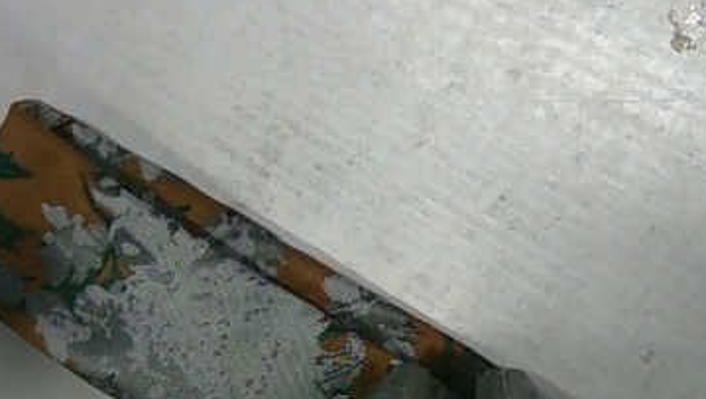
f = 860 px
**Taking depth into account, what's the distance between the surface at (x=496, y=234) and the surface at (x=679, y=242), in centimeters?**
3.2 cm.

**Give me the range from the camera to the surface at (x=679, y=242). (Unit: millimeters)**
139 mm.

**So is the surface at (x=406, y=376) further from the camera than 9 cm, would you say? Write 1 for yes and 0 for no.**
1

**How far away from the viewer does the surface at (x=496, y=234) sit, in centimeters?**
15.0 cm.

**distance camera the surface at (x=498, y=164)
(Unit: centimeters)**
15.0 cm.

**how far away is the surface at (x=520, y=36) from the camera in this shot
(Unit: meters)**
0.150 m.

